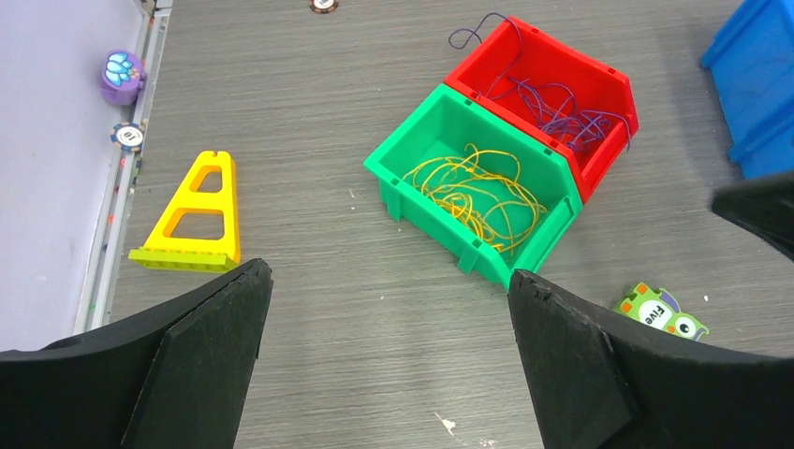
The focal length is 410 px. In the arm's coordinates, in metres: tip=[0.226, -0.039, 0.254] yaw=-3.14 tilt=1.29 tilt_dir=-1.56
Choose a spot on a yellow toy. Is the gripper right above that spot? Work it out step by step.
Yellow toy: at (167, 253)
Going straight down, the gripper lands at: (400, 352)
Offset right in the image ≈ -0.225 m
Offset up in the image ≈ 0.087 m
Image right, in the arm's axes = (cos(yaw), sin(yaw)) = (cos(-3.14), sin(-3.14)) = (-1.000, -0.002)
Image up, in the arm's axes = (-sin(yaw), cos(yaw)) = (0.002, -1.000)
Move = offset right × image right + offset up × image up = -0.225 × (-1.000, -0.002) + 0.087 × (0.002, -1.000) = (0.225, -0.087) m
New position = tip + move = (0.226, -0.039) + (0.225, -0.087) = (0.451, -0.126) m
Distance to move = √(0.225² + (-0.087)²) = 0.241 m
Lined up (within 0.02 m)? 0.241 ≥ 0.02, so no
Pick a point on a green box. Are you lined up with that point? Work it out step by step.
Green box: at (450, 122)
Going straight down, the gripper lands at: (400, 352)
Offset right in the image ≈ 0.053 m
Offset up in the image ≈ 0.224 m
Image right, in the arm's axes = (cos(yaw), sin(yaw)) = (cos(-3.14), sin(-3.14)) = (-1.000, -0.002)
Image up, in the arm's axes = (-sin(yaw), cos(yaw)) = (0.002, -1.000)
Move = offset right × image right + offset up × image up = 0.053 × (-1.000, -0.002) + 0.224 × (0.002, -1.000) = (-0.053, -0.224) m
New position = tip + move = (0.226, -0.039) + (-0.053, -0.224) = (0.173, -0.263) m
Distance to move = √((-0.053)² + (-0.224)²) = 0.230 m
Lined up (within 0.02 m)? 0.230 ≥ 0.02, so no
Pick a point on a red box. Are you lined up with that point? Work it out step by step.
Red box: at (550, 63)
Going straight down, the gripper lands at: (400, 352)
Offset right in the image ≈ 0.161 m
Offset up in the image ≈ 0.290 m
Image right, in the arm's axes = (cos(yaw), sin(yaw)) = (cos(-3.14), sin(-3.14)) = (-1.000, -0.002)
Image up, in the arm's axes = (-sin(yaw), cos(yaw)) = (0.002, -1.000)
Move = offset right × image right + offset up × image up = 0.161 × (-1.000, -0.002) + 0.290 × (0.002, -1.000) = (-0.160, -0.290) m
New position = tip + move = (0.226, -0.039) + (-0.160, -0.290) = (0.066, -0.329) m
Distance to move = √((-0.160)² + (-0.290)²) = 0.331 m
Lined up (within 0.02 m)? 0.331 ≥ 0.02, so no
